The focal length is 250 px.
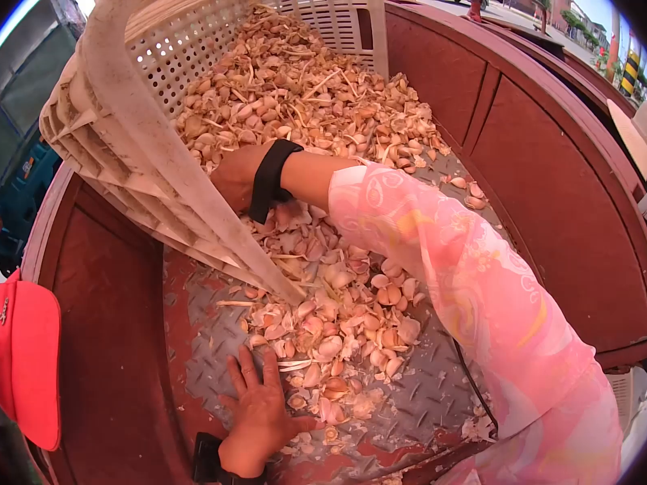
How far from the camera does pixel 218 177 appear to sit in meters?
0.27

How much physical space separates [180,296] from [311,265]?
0.756 ft

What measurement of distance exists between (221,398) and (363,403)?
197 millimetres

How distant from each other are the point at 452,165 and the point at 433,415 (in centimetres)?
42.7

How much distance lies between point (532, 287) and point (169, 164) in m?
0.23

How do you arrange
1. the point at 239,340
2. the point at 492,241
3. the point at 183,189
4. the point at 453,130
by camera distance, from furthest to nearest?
the point at 453,130 → the point at 239,340 → the point at 492,241 → the point at 183,189

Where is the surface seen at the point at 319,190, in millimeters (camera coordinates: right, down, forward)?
(-3, -47, 224)

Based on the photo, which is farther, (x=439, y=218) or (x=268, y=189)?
(x=268, y=189)

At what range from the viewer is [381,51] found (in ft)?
1.37

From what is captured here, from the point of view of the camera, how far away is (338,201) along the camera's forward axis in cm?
21.0

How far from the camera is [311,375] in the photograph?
28.7 cm

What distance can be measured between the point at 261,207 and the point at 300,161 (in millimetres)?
59

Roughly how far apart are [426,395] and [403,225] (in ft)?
0.79

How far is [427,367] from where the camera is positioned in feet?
0.93

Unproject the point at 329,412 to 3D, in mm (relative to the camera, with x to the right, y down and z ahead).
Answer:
(9, 209, 255)

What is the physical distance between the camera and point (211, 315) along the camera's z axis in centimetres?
34.9

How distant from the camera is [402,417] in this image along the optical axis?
25.2cm

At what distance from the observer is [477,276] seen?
157mm

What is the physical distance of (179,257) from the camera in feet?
1.31

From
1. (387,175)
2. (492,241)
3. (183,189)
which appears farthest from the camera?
(387,175)

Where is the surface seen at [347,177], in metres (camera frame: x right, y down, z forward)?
(0.020, -0.054, 0.202)

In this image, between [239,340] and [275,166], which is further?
[239,340]

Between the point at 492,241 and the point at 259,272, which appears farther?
the point at 259,272
